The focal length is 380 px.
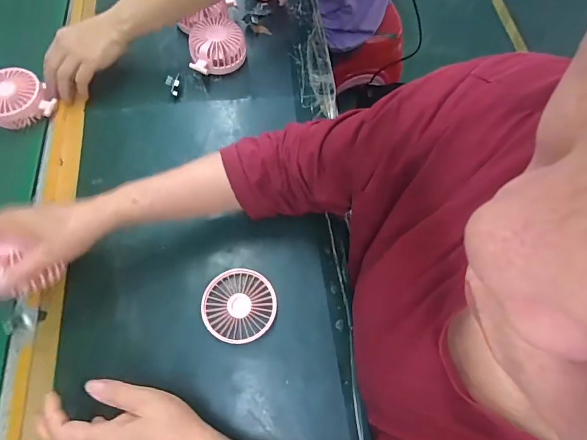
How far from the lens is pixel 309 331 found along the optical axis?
462 mm

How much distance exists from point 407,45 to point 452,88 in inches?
47.14

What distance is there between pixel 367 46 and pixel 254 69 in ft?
1.71

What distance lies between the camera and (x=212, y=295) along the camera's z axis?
47.1 centimetres

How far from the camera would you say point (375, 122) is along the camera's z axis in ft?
1.00

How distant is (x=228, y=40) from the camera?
1.951 ft

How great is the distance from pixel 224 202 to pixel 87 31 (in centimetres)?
34.1

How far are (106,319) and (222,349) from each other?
146mm

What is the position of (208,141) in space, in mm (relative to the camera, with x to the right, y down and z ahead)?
(-128, -118, 570)

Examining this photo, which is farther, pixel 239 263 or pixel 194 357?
pixel 239 263

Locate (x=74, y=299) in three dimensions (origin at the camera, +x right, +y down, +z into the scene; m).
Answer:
(-0.266, 0.096, 0.459)

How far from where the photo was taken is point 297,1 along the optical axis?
68.5 cm

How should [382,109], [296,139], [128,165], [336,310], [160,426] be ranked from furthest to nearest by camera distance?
[128,165] > [336,310] > [296,139] > [160,426] > [382,109]

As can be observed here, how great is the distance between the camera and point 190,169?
421 mm

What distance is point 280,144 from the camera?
0.42 m

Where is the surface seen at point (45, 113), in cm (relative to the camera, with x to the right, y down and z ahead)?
(-37.1, -15.9, 56.5)

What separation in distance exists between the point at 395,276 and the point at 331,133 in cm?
14.4

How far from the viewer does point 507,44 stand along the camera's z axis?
1781 mm

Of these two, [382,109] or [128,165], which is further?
[128,165]

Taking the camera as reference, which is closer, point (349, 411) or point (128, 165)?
point (349, 411)

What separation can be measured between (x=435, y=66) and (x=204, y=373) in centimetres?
153.9

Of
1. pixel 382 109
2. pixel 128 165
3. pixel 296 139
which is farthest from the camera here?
pixel 128 165

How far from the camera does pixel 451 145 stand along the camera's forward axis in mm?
249
